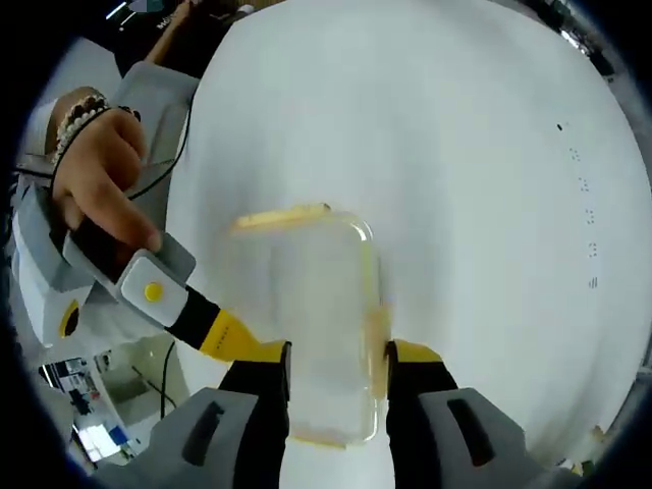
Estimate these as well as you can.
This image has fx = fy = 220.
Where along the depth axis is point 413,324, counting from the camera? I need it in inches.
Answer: 6.8 inches
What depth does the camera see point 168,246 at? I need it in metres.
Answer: 0.091 metres
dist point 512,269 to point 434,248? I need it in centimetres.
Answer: 8.7 centimetres
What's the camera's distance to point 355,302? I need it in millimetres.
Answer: 186 millimetres
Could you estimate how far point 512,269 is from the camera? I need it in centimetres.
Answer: 15.2 centimetres
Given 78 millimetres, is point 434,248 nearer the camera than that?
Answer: no
